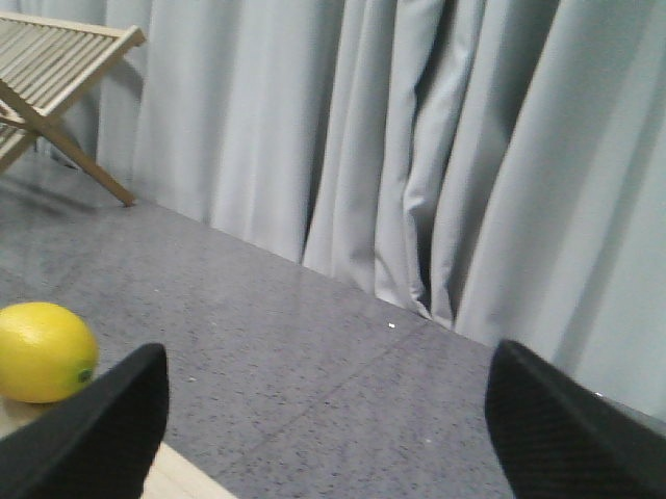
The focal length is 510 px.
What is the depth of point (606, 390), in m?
0.517
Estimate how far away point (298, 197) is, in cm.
68.5
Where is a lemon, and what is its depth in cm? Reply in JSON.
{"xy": [49, 352], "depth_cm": 32.5}
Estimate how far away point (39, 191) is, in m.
0.825
